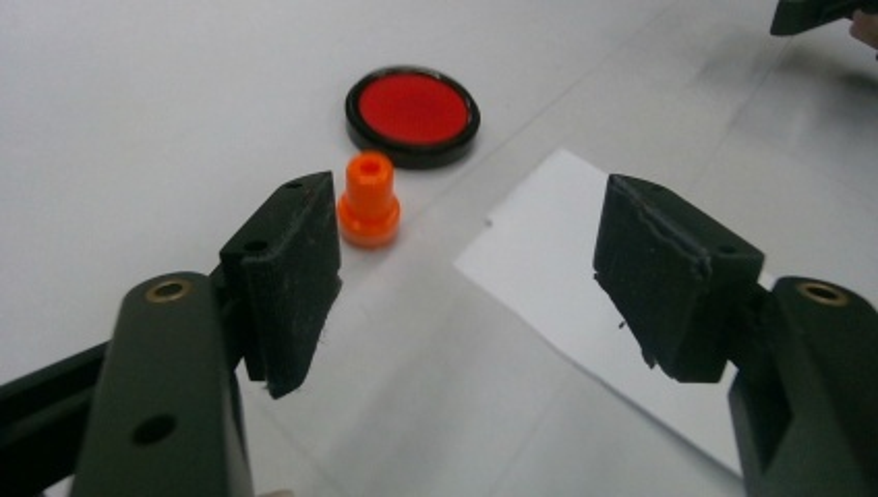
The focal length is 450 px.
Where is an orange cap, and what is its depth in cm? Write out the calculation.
Pixel: (367, 203)
Edge pixels: (368, 152), (368, 247)
Span in the image = 247 - 152 = 95 px
True span ≈ 3.8 cm
Depth = focal length × true span / span in the image = 450 × 3.8 / 95 = 18.0 cm
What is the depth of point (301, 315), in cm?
8.6
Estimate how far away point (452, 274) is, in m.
0.188
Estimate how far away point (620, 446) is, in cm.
15.7
